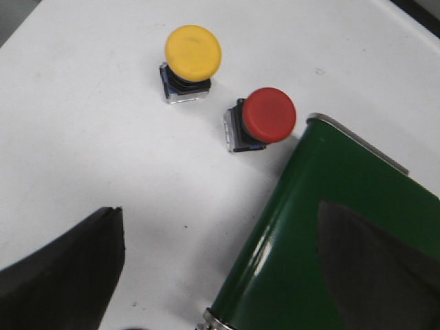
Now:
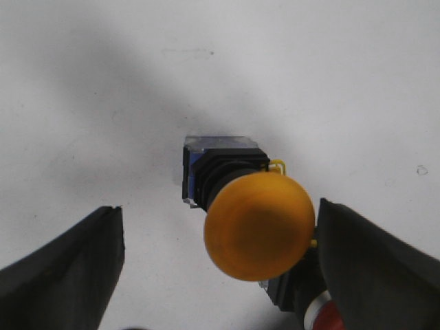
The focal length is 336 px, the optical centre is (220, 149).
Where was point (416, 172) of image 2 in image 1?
[316, 73]
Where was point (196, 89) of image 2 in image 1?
[162, 44]
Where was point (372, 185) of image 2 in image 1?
[291, 86]
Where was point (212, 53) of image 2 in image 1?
[165, 24]
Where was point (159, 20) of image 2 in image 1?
[133, 14]
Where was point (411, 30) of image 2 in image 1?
out of view
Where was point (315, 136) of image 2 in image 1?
[241, 60]
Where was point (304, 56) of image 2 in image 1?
[218, 18]
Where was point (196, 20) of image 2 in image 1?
[153, 10]
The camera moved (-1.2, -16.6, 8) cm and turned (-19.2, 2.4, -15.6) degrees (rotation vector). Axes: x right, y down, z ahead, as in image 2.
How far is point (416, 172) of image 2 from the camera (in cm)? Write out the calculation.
In image 1: (316, 73)
Lens distortion: small
Without the rotation = (316, 73) rotated by (19.2, -2.4, 15.6) degrees = (348, -24)
Disparity in y = -24 − 172 = -196 px
Pixels from centre = -24 − 149 = -173 px
Depth = (focal length × move down − pixels from centre × move ahead) ÷ disparity = (336 × (-16.6) − (-173) × 8) ÷ (-196) = (-5577.6 − (-1384)) ÷ (-196) = -4193.6 ÷ (-196) = 21.4 cm
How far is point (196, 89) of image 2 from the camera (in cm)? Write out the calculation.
In image 1: (162, 44)
Lens distortion: small
Without the rotation = (162, 44) rotated by (19.2, -2.4, 15.6) degrees = (189, -118)
Disparity in y = -118 − 89 = -207 px
Pixels from centre = -118 − 149 = -267 px
Depth = (focal length × move down − pixels from centre × move ahead) ÷ disparity = (336 × (-16.6) − (-267) × 8) ÷ (-207) = (-5577.6 − (-2136)) ÷ (-207) = -3441.6 ÷ (-207) = 16.6 cm
